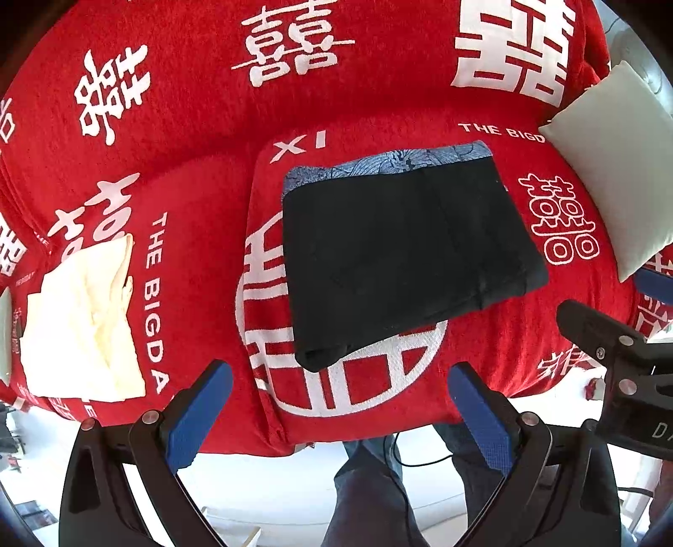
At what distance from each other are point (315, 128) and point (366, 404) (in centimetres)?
42.8

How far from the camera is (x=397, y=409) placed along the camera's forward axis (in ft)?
0.91

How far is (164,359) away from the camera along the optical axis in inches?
11.38

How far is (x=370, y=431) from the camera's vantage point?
29.1cm

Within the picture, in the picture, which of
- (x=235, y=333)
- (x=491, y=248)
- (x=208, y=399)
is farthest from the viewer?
(x=235, y=333)

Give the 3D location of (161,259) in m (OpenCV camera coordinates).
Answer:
(-0.270, -0.039, 0.328)

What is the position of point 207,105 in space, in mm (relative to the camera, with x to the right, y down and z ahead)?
(-208, -286, 298)

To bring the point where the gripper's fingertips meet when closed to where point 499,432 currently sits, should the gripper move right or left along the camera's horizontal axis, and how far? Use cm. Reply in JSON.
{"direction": "right", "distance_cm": 5.1}

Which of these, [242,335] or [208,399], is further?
[242,335]

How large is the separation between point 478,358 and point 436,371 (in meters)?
0.06

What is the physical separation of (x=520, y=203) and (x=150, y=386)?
1.992 feet

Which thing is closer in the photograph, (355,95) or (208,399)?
(208,399)

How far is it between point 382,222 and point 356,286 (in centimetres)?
6.8

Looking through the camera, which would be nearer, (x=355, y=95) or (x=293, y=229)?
(x=293, y=229)

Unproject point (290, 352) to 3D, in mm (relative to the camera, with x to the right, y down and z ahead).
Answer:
(-56, 78, 291)

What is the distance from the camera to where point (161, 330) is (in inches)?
11.74

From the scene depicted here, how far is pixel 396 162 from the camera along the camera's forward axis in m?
0.26

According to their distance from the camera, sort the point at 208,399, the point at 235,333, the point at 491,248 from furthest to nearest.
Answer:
the point at 235,333 → the point at 491,248 → the point at 208,399

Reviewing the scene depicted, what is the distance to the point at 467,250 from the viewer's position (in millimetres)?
224

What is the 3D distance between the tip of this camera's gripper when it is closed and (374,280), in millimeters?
107

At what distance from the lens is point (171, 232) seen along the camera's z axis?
0.34 meters

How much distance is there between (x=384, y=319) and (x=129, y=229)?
463mm

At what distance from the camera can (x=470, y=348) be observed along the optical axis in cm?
26.8

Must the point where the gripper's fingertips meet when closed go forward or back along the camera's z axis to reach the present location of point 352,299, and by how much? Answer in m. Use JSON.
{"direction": "forward", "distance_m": 0.092}

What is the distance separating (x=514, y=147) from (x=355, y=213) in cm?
37.5

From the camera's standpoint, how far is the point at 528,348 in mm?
265

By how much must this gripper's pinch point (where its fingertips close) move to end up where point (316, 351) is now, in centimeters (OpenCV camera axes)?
(-1.9, 2.4, 9.5)
